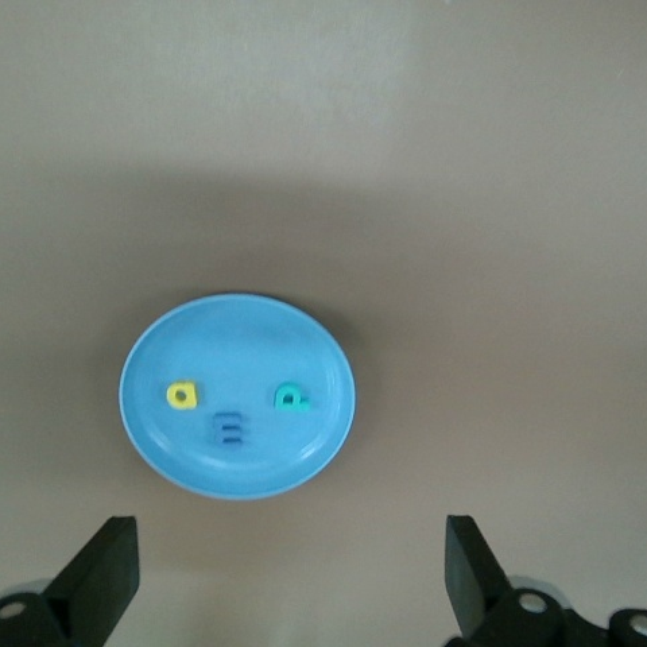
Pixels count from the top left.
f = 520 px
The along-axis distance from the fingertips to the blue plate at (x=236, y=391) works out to 29 centimeters.
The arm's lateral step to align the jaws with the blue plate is 7 centimeters to the left.
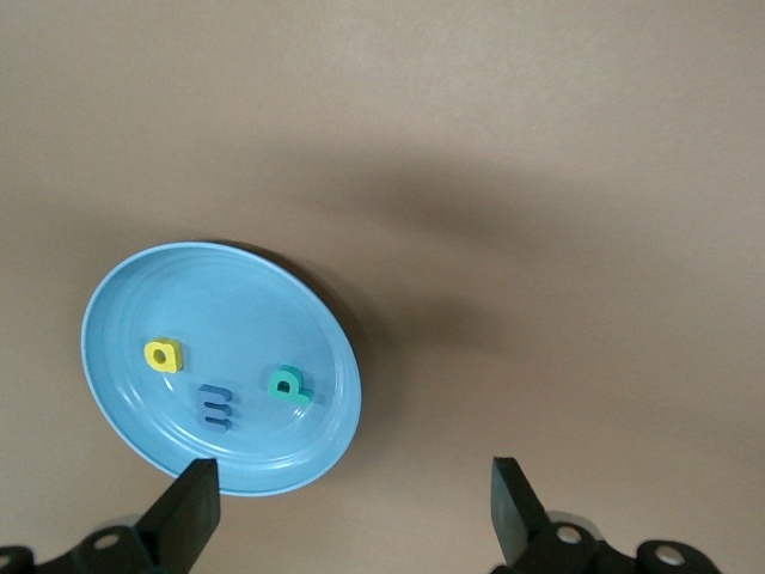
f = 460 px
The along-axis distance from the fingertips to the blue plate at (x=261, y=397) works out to 17 centimeters.
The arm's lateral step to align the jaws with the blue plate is 8 centimeters to the left.
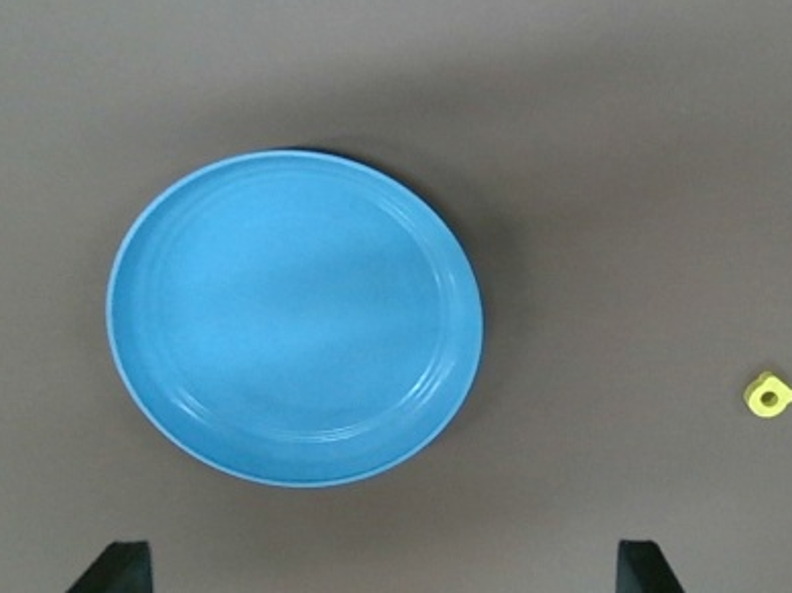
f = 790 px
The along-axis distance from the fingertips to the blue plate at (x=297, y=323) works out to 27 centimeters.
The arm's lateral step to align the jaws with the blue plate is 7 centimeters to the left.
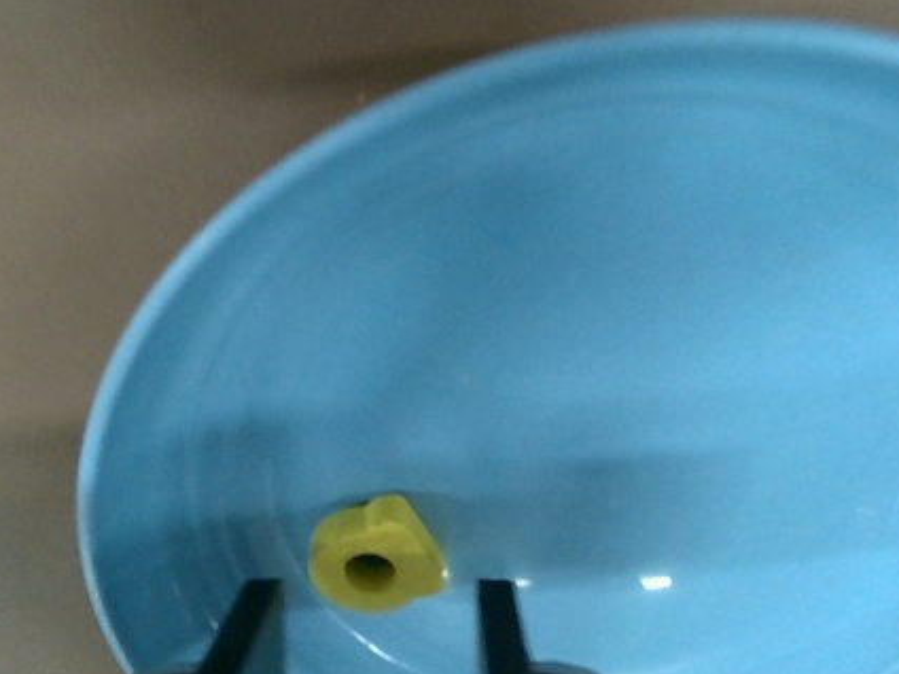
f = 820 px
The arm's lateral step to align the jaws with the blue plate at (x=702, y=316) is 6 centimeters to the right.
